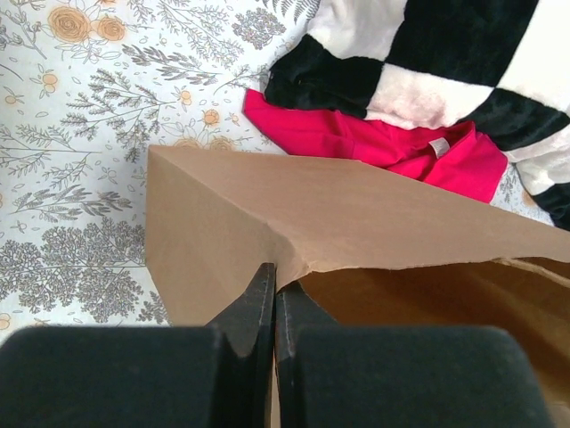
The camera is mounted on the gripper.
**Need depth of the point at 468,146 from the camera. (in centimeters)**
55.0

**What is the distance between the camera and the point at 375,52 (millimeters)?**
470

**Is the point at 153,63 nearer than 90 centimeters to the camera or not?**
Yes

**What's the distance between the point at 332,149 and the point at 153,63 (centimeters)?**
24.1

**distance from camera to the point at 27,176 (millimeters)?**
375

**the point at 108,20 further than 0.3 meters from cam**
Yes

